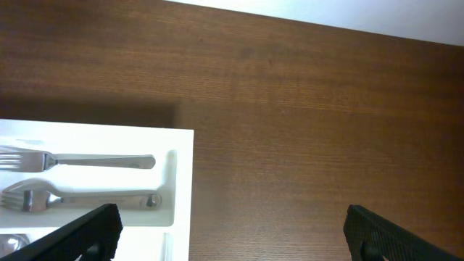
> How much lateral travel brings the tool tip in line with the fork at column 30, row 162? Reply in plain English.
25.5 cm to the left.
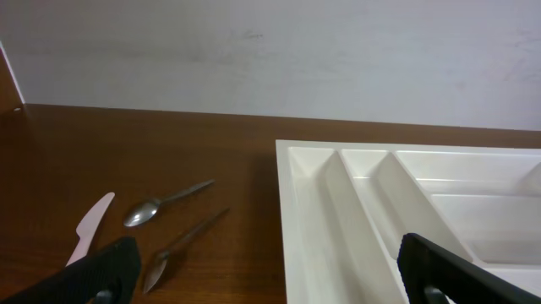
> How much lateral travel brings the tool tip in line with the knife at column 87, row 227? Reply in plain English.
21.3 cm to the left.
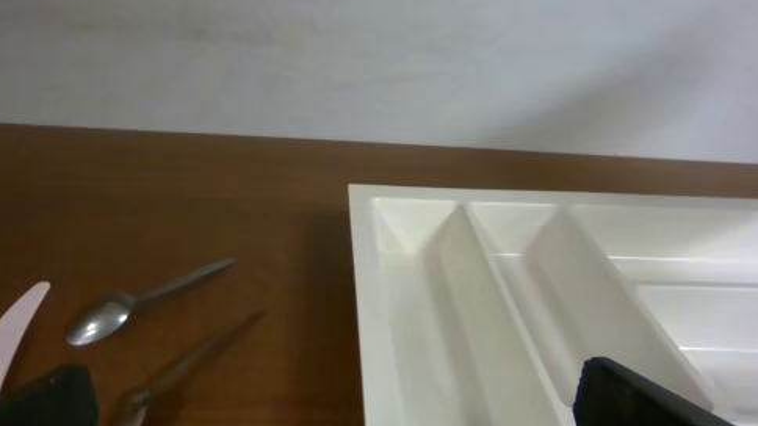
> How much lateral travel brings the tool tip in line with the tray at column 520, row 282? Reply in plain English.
14.5 cm to the right.
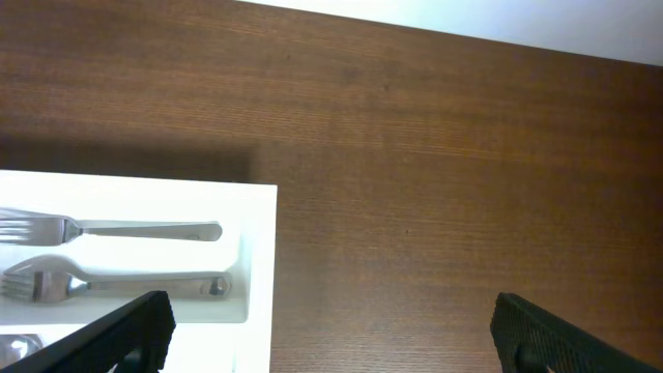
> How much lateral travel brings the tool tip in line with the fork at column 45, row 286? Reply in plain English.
24.9 cm to the left.
